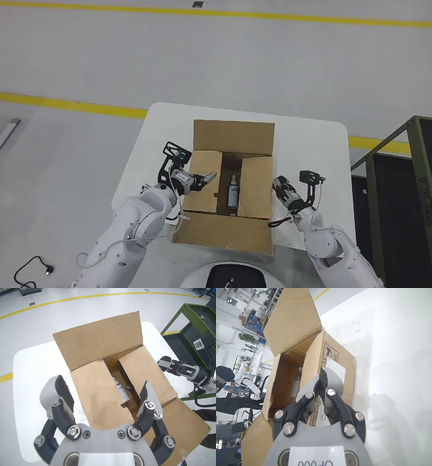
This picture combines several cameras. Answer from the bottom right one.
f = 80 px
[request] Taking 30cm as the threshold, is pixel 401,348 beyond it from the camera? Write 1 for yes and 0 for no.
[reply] 0
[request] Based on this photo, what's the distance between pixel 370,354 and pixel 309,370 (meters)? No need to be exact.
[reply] About 0.19m, straight-line.
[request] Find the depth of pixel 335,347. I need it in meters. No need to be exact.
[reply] I'd say 0.17m.
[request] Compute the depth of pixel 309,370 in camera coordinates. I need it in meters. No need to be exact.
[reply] 0.16m from the camera.
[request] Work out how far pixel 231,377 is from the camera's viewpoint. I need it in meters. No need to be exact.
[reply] Close to 0.26m.
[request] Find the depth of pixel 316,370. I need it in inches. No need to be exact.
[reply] 5in, roughly.
